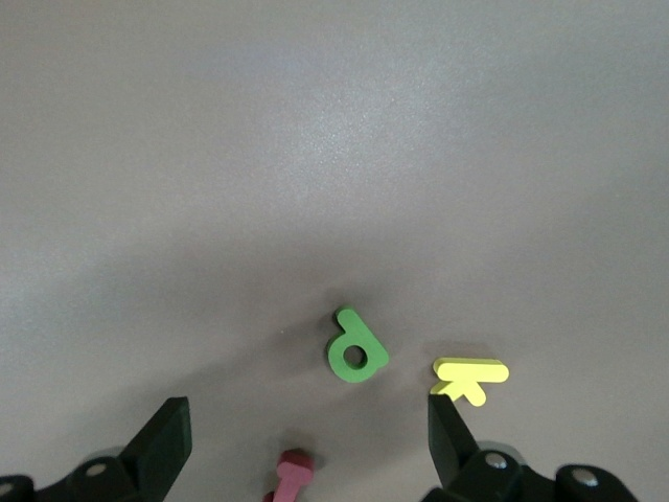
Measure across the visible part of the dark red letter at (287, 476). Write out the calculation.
Physical size ≈ 1.6 cm
Endpoints: (275, 472), (308, 485)
Size in the image = √((308 - 275)² + (485 - 472)²) = 35 px
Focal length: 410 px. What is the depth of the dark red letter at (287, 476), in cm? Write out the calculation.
Depth = focal length × physical size / size in the image = 410 × 1.6 / 35 = 18.7 cm
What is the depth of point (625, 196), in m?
0.182
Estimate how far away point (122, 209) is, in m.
0.171
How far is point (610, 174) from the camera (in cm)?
18.0
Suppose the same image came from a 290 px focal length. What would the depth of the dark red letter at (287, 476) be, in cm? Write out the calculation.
Depth = focal length × physical size / size in the image = 290 × 1.6 / 35 = 13.3 cm
